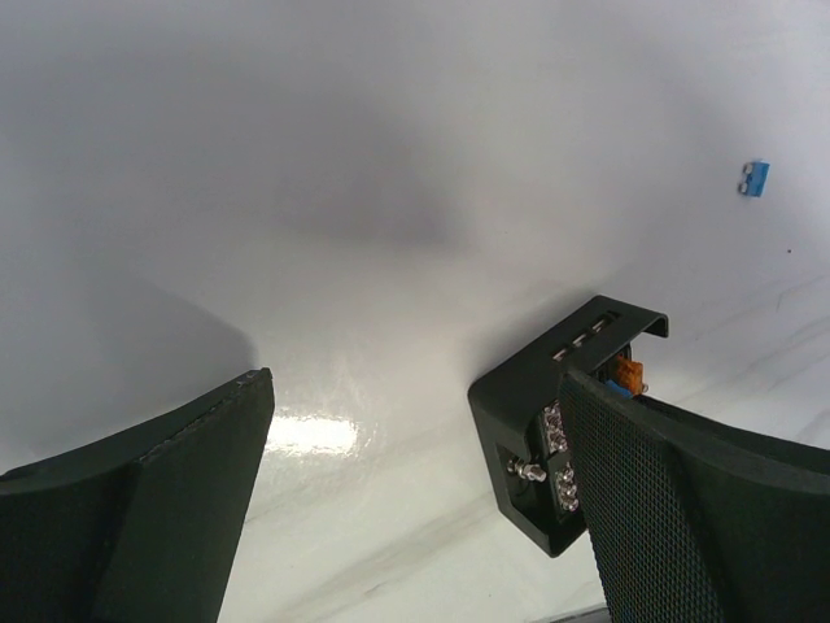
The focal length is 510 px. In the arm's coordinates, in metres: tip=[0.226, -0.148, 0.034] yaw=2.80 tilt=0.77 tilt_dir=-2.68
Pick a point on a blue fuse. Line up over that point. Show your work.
Blue fuse: at (754, 178)
Spot straight below the gripper: (351, 344)
Gap right in the picture ≈ 0.251 m
Gap up in the picture ≈ 0.041 m
Picture right, in the arm's axes = (cos(yaw), sin(yaw)) = (cos(2.80), sin(2.80)) = (-0.942, 0.335)
Picture up, in the arm's axes = (-sin(yaw), cos(yaw)) = (-0.335, -0.942)
Move = gap right × picture right + gap up × picture up = 0.251 × (-0.942, 0.335) + 0.041 × (-0.335, -0.942) = (-0.250, 0.045) m
Goal = tip + move = (0.226, -0.148) + (-0.250, 0.045) = (-0.024, -0.103) m
Length of the move = √((-0.250)² + 0.045²) = 0.254 m
Lined up already (within 0.02 m)? 0.254 ≥ 0.02, so no
